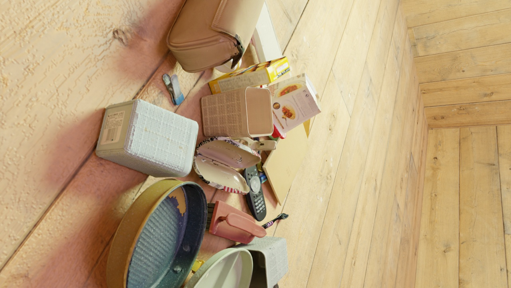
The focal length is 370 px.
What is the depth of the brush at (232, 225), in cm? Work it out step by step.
Opposite edges: (210, 216), (266, 233)
Actual size parallel to the image plane ~ 11.5 cm
Apparent size = sqrt((266 - 210)**2 + (233 - 216)**2) = 59 px
Depth = focal length * actual size / apparent size = 370 * 11.5 / 59 = 72.1 cm
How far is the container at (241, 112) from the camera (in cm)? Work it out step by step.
Opposite edges: (201, 111), (272, 111)
Actual size parallel to the image plane ~ 13.6 cm
Apparent size = 272 - 201 = 71 px
Depth = focal length * actual size / apparent size = 370 * 13.6 / 71 = 70.9 cm
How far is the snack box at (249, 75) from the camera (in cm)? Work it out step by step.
Opposite edges: (209, 88), (289, 66)
Actual size parallel to the image plane ~ 16.1 cm
Apparent size = sqrt((289 - 209)**2 + (88 - 66)**2) = 83 px
Depth = focal length * actual size / apparent size = 370 * 16.1 / 83 = 71.8 cm
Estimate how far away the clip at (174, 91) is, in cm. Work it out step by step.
Opposite edges: (164, 73), (178, 105)
Actual size parallel to the image plane ~ 6.0 cm
Apparent size = sqrt((178 - 164)**2 + (105 - 73)**2) = 35 px
Depth = focal length * actual size / apparent size = 370 * 6.0 / 35 = 63.4 cm
